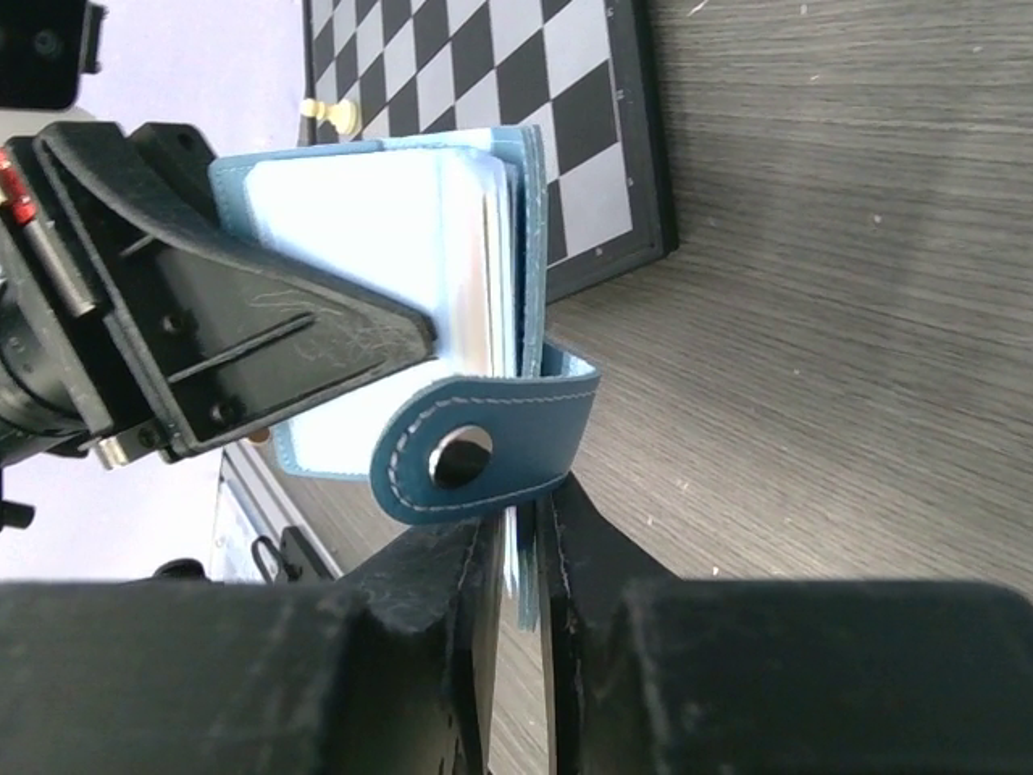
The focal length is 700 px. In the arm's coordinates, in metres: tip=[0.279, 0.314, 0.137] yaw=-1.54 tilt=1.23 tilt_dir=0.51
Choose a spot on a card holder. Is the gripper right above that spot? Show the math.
Card holder: at (522, 412)
Where the gripper would land: (821, 467)
Gap right in the picture ≈ 0.040 m (measured parallel to the ground, though from here the point appears left of the landing spot)
Gap up in the picture ≈ 0.008 m
Picture right, in the arm's axes = (cos(yaw), sin(yaw)) = (cos(-1.54), sin(-1.54)) = (0.031, -1.000)
Picture up, in the arm's axes = (-sin(yaw), cos(yaw)) = (1.000, 0.031)
Move = gap right × picture right + gap up × picture up = 0.040 × (0.031, -1.000) + 0.008 × (1.000, 0.031) = (0.009, -0.040) m
Target = tip + move = (0.279, 0.314) + (0.009, -0.040) = (0.288, 0.274) m
Length of the move = √(0.009² + (-0.040)²) = 0.041 m
Lined up (within 0.02 m)? 0.041 ≥ 0.02, so no
